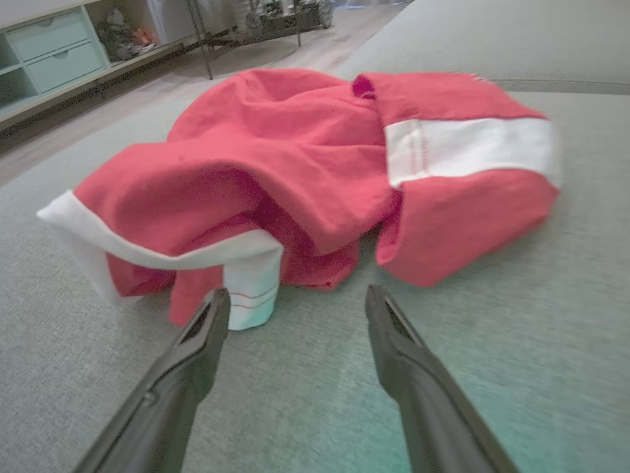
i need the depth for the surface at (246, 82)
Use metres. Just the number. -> 0.228
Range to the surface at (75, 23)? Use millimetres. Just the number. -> 1785
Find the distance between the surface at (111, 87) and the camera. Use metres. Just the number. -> 2.355
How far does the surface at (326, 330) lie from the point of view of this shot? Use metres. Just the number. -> 0.144
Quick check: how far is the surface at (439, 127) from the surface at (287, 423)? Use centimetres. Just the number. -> 14.8
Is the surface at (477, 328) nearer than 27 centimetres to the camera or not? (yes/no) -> Yes
